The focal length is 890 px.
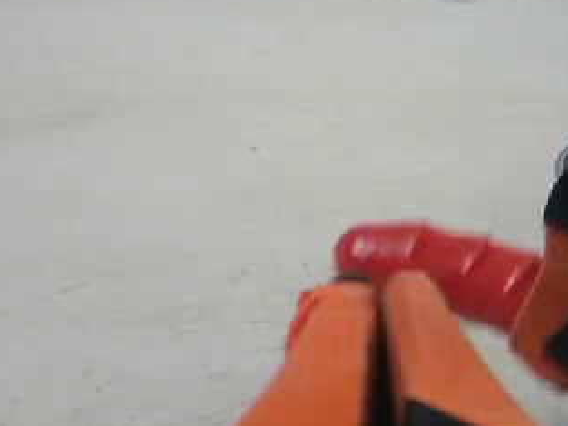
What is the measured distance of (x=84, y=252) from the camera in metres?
0.418

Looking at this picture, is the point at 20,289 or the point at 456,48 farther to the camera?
the point at 456,48

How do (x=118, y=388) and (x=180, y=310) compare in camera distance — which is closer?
(x=118, y=388)

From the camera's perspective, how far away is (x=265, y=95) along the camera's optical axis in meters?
0.546

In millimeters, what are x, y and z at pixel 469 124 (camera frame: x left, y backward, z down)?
(-112, -534, -53)

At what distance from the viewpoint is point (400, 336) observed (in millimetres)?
99

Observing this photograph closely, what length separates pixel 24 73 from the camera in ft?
1.786

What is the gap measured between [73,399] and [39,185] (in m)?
0.140

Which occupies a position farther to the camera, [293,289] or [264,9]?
[264,9]

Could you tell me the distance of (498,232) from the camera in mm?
448

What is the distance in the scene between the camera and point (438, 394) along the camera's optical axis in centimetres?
8.7

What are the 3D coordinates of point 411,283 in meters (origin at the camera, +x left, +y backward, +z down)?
(-0.016, -0.114, 0.009)

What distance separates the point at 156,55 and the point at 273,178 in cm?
15.2

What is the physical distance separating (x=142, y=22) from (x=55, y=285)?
26.7 centimetres

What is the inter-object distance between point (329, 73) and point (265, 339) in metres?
0.242

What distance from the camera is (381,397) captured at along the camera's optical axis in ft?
0.339

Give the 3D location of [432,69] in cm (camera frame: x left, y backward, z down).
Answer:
(-10.0, -59.0, -9.6)

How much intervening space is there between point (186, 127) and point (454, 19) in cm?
26.0

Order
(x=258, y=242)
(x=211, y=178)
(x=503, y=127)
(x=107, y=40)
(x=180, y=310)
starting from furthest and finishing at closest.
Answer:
(x=107, y=40)
(x=503, y=127)
(x=211, y=178)
(x=258, y=242)
(x=180, y=310)

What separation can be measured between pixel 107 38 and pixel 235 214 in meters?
0.205

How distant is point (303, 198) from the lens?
46.1 cm

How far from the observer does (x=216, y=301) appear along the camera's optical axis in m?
0.397

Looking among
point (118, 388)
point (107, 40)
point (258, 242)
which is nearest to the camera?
point (118, 388)
